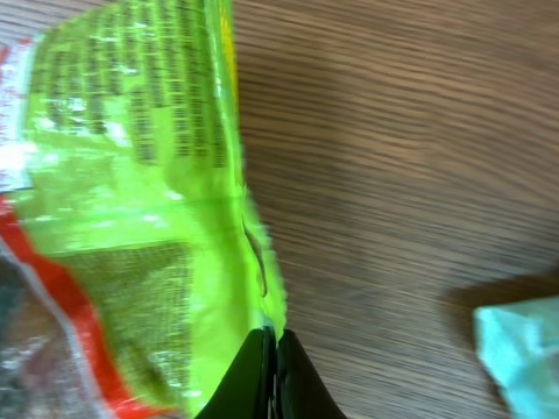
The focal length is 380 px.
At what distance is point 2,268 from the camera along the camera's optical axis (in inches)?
4.96

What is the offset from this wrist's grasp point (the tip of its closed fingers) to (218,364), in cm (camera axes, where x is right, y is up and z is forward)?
(-1.8, -1.6, 2.8)

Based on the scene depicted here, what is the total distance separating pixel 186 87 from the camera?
107 millimetres

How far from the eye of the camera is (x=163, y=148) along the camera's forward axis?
108mm

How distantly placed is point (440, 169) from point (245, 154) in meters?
0.072

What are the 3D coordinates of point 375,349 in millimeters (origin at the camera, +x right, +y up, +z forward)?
(35, -51, 139)

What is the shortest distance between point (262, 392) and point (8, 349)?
4.36 inches

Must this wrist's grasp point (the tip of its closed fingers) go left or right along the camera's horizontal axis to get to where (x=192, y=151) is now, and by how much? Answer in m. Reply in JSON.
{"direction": "left", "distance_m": 0.023}

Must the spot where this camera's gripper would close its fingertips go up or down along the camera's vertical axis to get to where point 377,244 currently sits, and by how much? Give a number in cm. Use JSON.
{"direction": "up", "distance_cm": 2.2}

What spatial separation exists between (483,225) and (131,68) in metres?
0.130

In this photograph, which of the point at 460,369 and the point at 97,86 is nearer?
the point at 97,86

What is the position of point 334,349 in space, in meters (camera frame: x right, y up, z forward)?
(0.020, -0.051, 0.138)

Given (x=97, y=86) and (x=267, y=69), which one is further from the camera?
(x=267, y=69)

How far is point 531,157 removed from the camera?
14.0cm

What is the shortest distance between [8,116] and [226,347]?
0.325 feet

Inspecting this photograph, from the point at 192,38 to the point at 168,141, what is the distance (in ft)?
0.097

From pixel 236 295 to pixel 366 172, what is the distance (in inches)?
2.50

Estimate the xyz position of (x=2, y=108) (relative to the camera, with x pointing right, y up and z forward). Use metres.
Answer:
(-0.086, 0.031, 0.115)

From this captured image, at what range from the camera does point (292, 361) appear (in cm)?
7.3

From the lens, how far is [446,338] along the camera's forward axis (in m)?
0.139

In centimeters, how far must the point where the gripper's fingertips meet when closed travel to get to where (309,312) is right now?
4.5

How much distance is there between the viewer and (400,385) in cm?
13.9

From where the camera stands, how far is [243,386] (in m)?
0.064

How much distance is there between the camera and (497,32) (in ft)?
0.458
